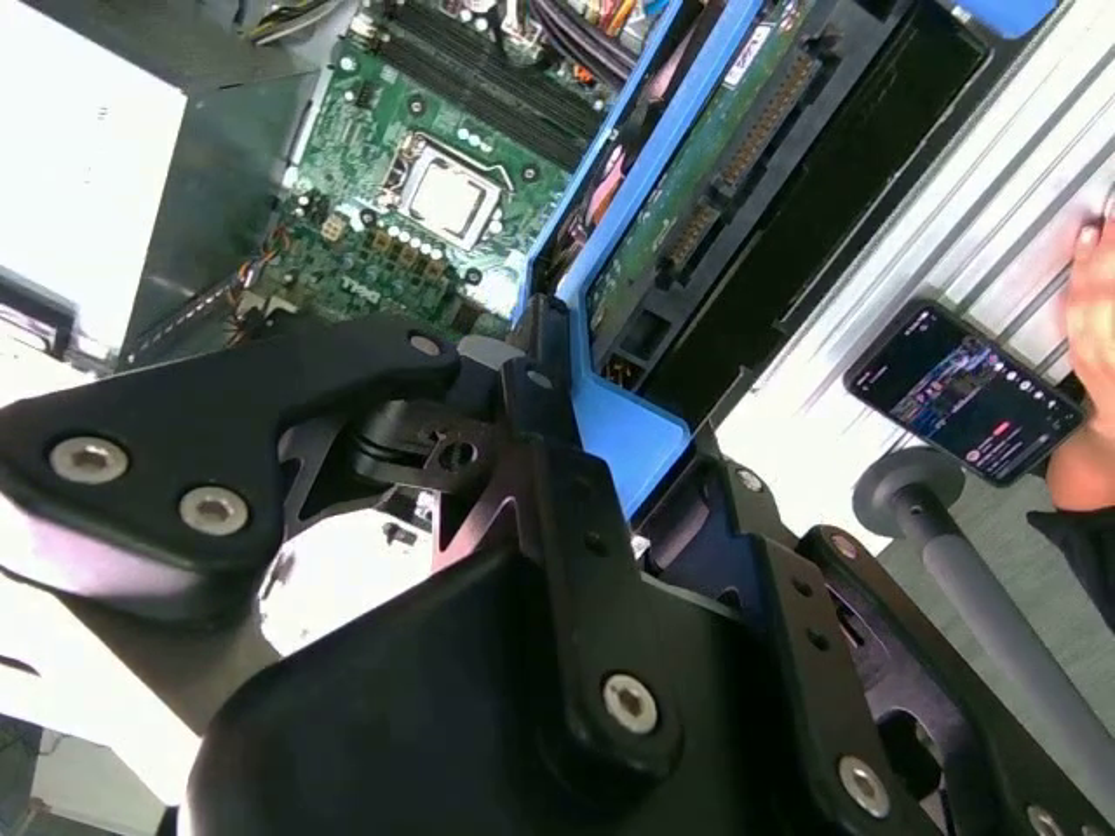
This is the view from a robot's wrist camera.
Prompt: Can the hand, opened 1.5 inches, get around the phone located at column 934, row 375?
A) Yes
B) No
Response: B

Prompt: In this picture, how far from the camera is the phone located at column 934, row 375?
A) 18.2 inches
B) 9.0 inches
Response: A

